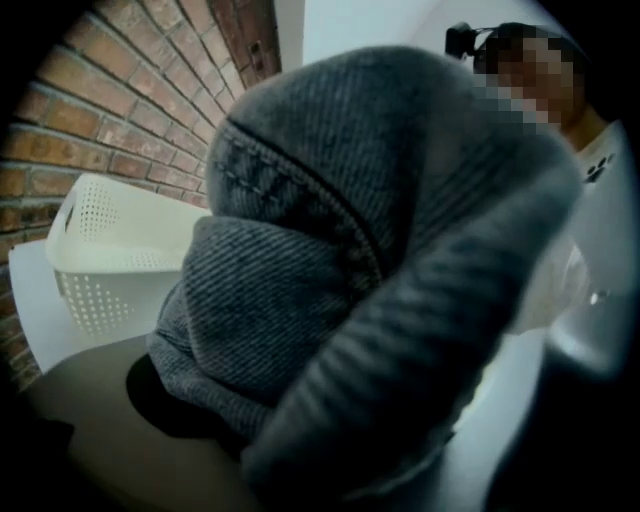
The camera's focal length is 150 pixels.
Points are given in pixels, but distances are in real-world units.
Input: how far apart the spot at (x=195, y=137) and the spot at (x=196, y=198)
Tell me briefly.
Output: Somewhere around 25.1 centimetres.
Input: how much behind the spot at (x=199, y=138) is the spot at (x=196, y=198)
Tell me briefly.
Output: My estimate is 16.3 centimetres.
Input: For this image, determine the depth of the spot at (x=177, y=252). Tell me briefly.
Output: Roughly 32.0 centimetres.
